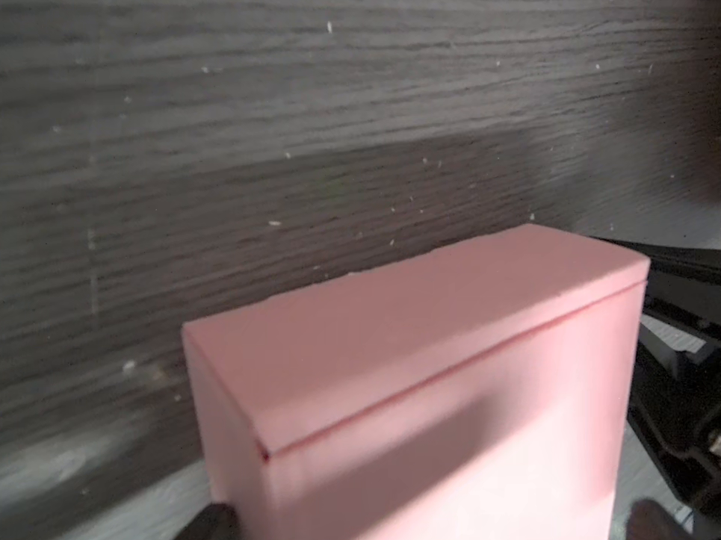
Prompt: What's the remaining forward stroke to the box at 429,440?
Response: Still 0.6 centimetres.

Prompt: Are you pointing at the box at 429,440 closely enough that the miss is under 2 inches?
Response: Yes

